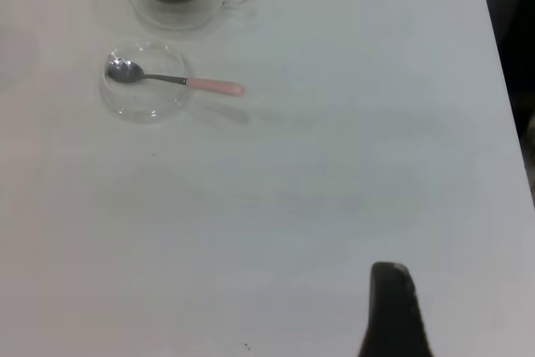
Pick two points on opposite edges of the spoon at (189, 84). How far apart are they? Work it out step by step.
Actual span ≈ 13.5 cm
Edge pixels: (107, 67), (241, 96)
Span in the image = √((241 - 107)² + (96 - 67)²) = 137 px
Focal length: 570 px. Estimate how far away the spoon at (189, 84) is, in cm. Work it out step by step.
Distance = focal length × actual span / span in the image = 570 × 13.5 / 137 = 56.2 cm
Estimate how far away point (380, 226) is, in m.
0.491
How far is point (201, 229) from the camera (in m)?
0.483
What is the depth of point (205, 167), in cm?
51.2
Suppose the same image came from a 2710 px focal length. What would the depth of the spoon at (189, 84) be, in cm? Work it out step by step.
Distance = focal length × actual span / span in the image = 2710 × 13.5 / 137 = 267.0 cm
